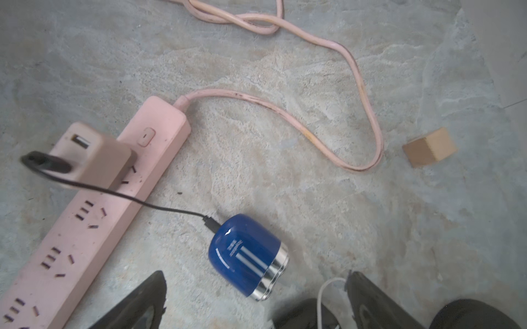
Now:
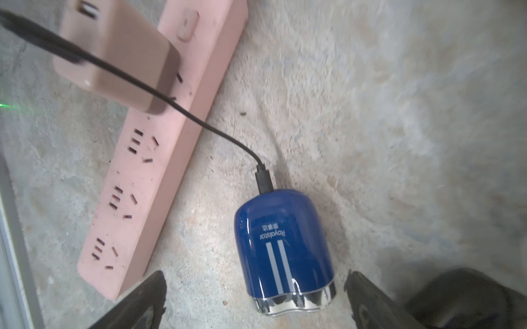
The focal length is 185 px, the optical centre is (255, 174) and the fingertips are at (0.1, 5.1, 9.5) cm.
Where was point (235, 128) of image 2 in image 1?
[172, 203]
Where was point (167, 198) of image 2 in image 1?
[103, 257]
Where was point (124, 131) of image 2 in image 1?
[75, 201]
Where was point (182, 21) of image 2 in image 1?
[142, 134]
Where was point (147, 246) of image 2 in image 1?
[72, 303]
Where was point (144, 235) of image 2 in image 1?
[74, 292]
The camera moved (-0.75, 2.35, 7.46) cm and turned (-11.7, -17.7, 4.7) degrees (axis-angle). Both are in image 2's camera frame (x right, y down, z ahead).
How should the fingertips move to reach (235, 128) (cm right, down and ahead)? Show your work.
Match in image 1: (172, 203)
Lens distortion: small, but non-square pixels can throw off triangulation
Depth by eye ≈ 14.4 cm
Right of the camera ≈ -1.5 cm
Down from the camera ≈ -3.3 cm
From the fingertips = (right, down, depth) − fingertips = (-1.5, -3.3, 14.4) − (0.1, 5.1, 9.5) = (-1.6, -8.4, 4.9) cm
Between the fingers? no
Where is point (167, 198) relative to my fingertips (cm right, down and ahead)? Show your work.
Match in image 1: (103, 257)
Lens distortion: small
With the camera's turn undone = (103, 257) rotated by (11.7, 17.7, -4.7) degrees = (191, 213)
Shift in x = 191 − 167 = 24 px
Pixels from centre = 191 − 255 = -64 px
Depth = (focal length × move right − pixels from centre × move ahead) ÷ shift = (185 × (-0.75) − (-64) × 7.46) ÷ 24 = (-138.75 − (-477.44)) ÷ 24 = 338.69 ÷ 24 = 14.1 cm
Right of the camera = (x − centre x) × depth ÷ focal length = (167 − 255) × 14.1 ÷ 185 = -6.7 cm
Down from the camera = (y − centre y) × depth ÷ focal length = (198 − 174) × 14.1 ÷ 185 = 1.8 cm
From the fingertips = (right, down, depth) − fingertips = (-6.7, 1.8, 14.1) − (0.1, 5.1, 9.5) = (-6.8, -3.3, 4.6) cm
Between the fingers? no
